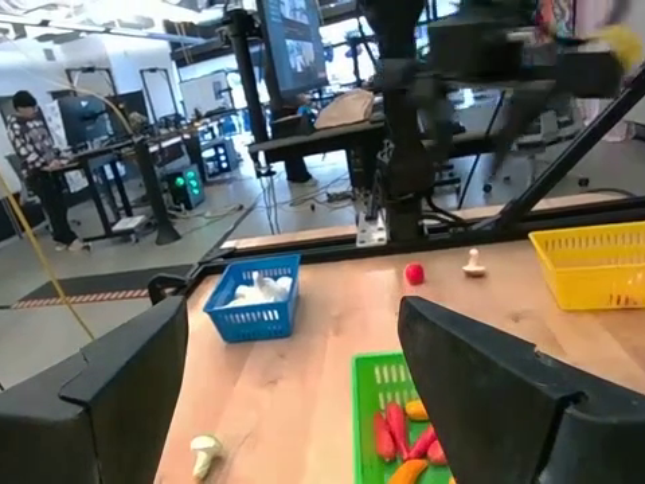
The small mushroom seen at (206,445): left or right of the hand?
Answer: left
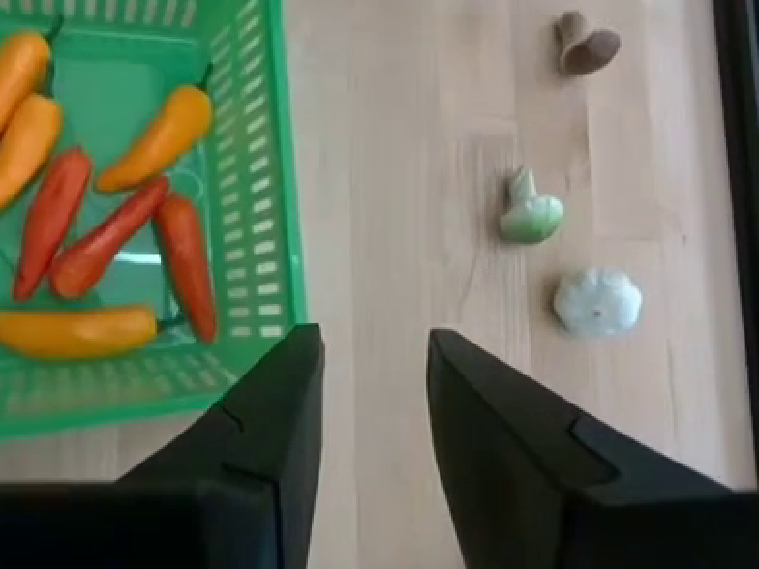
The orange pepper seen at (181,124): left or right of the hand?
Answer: left
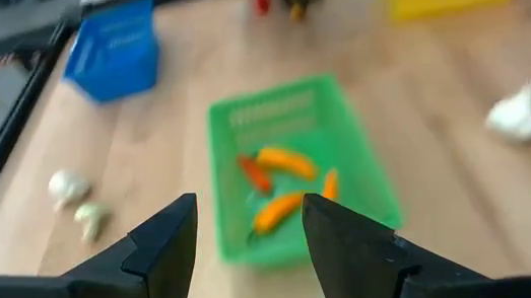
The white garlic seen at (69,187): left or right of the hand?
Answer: left
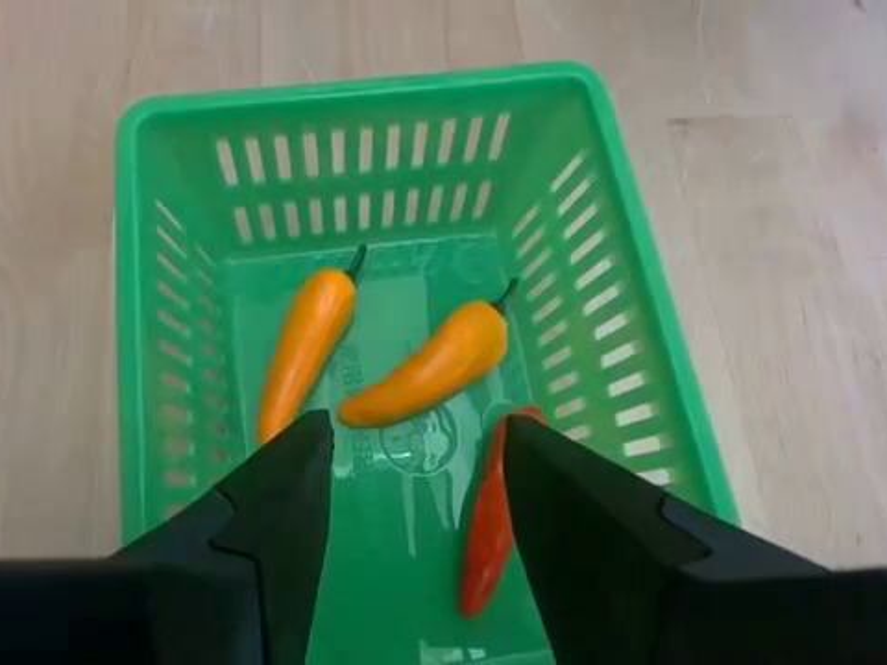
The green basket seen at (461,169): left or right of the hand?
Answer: right
